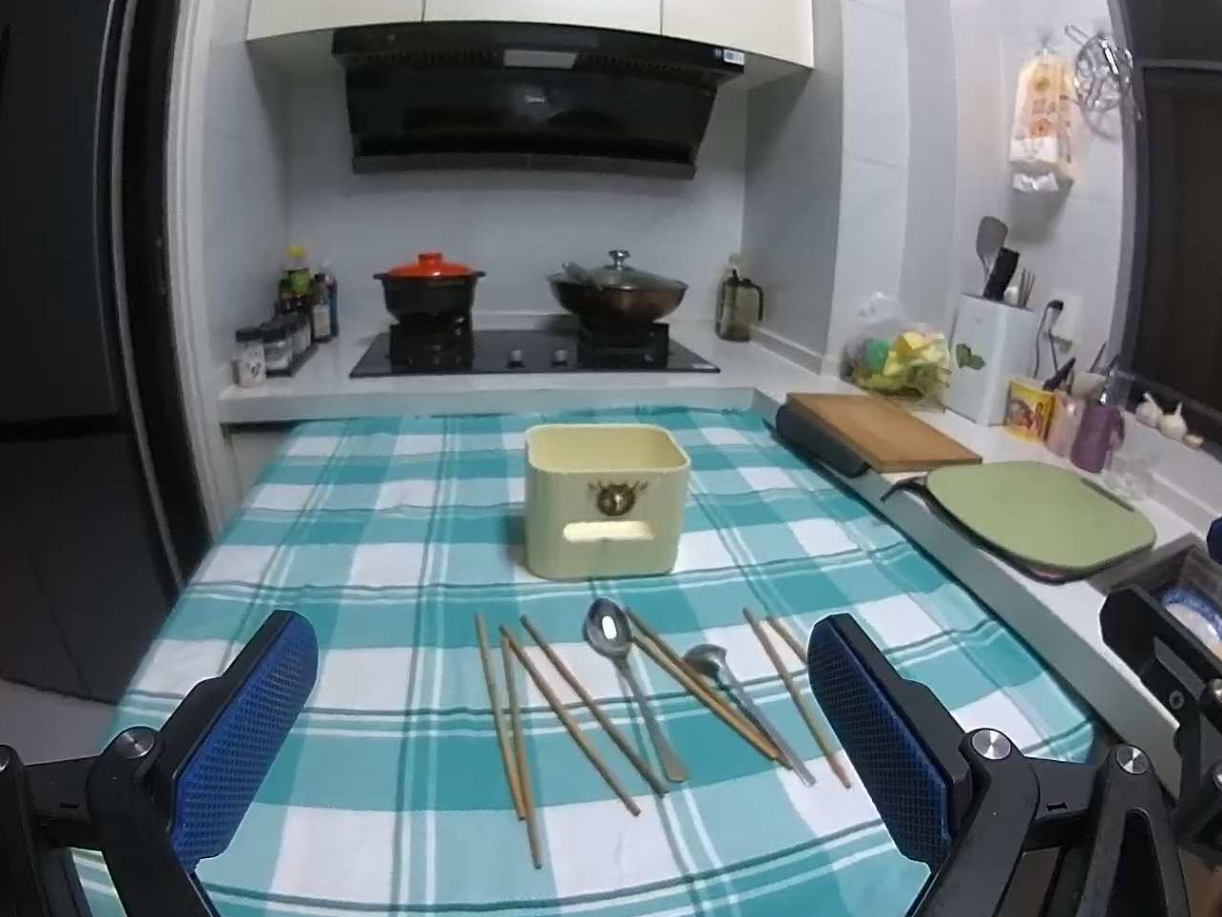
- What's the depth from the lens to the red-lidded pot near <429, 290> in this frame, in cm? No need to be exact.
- 117 cm.
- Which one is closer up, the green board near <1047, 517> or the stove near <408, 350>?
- The green board.
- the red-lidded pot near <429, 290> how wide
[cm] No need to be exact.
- 20 cm.
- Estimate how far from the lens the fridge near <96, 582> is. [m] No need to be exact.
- 0.97 m.
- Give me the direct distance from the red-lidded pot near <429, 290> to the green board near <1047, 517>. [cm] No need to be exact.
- 116 cm.
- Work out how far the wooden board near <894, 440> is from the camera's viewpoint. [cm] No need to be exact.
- 78 cm.
